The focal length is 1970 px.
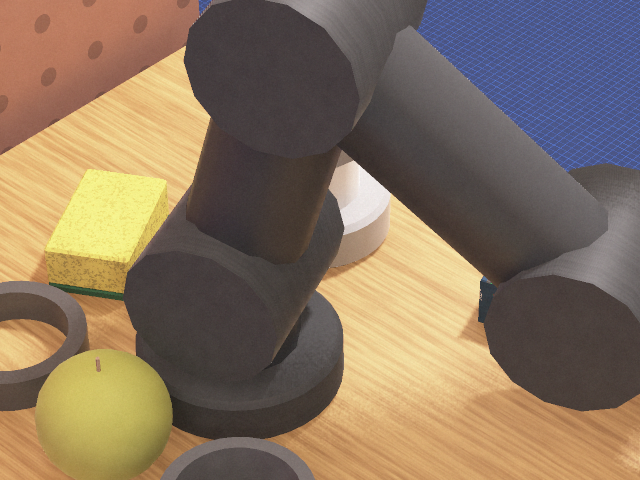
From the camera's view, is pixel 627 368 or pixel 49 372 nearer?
pixel 627 368

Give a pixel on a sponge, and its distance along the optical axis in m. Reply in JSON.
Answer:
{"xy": [104, 232], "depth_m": 1.339}

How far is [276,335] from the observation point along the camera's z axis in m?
1.171

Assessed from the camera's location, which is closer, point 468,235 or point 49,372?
point 468,235

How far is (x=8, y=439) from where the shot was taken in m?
1.242

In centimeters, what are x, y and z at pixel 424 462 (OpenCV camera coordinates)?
(6.5, 13.8, 122.3)

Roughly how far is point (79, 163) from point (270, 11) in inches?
18.36

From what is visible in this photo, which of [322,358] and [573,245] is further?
[322,358]

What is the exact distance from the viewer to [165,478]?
3.770 ft

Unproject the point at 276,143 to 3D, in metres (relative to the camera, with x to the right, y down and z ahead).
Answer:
(-0.024, -0.053, 1.078)

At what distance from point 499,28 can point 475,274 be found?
1.867m

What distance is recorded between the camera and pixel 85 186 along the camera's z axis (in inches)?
54.25

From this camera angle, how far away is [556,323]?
3.712ft

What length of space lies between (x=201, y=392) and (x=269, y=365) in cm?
4.7

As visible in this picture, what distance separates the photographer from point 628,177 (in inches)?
46.33

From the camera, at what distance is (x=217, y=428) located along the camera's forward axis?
1.227 m

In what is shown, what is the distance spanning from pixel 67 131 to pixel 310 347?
0.337 metres

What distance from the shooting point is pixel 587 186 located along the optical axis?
1.175 metres
